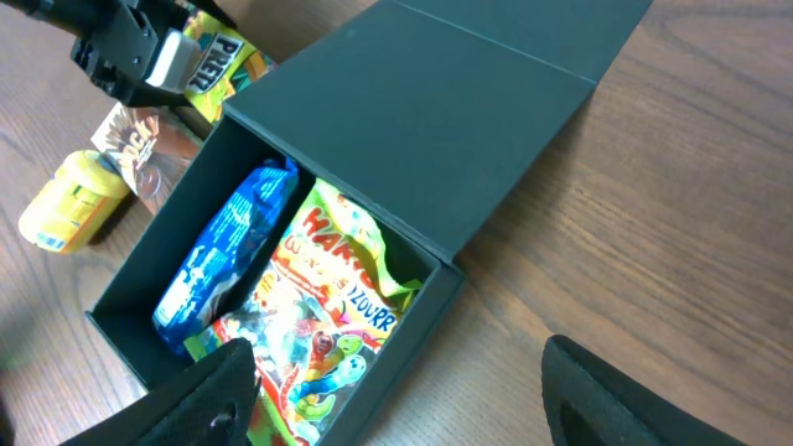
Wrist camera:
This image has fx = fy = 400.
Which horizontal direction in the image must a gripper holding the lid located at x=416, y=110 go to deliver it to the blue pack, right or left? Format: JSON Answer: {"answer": "left"}
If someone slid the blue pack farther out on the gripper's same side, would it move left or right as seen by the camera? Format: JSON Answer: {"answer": "left"}
